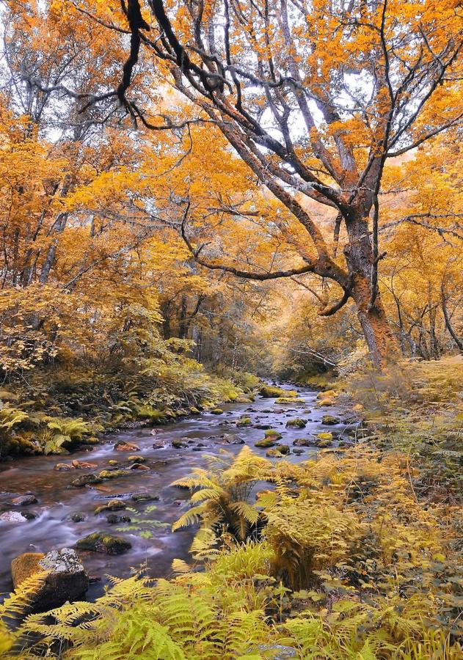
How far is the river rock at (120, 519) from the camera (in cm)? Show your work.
Opposite edges: (106, 519), (130, 518)
Physical size: about 36.9 cm
Size in pixels = sqrt((130 - 106)^2 + (519 - 518)^2) = 24 px
Focal length: about 360 px
Depth = focal length * physical size / size in pixels = 360 * 36.9 / 24 = 553.5 cm
